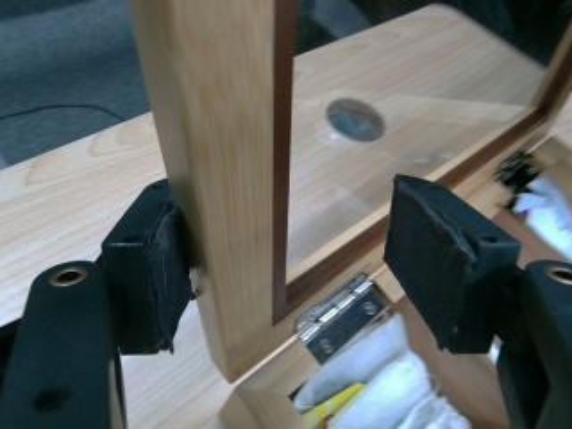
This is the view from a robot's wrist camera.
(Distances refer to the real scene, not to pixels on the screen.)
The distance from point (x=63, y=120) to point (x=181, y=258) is 118.6cm.
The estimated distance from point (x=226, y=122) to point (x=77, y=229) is 18.9cm.
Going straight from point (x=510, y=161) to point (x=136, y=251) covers 20.4cm.
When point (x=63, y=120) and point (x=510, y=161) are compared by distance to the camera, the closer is point (x=510, y=161).
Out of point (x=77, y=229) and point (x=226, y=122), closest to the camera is point (x=226, y=122).
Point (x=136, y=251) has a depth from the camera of 6.7cm.
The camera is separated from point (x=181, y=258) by 8.2cm.
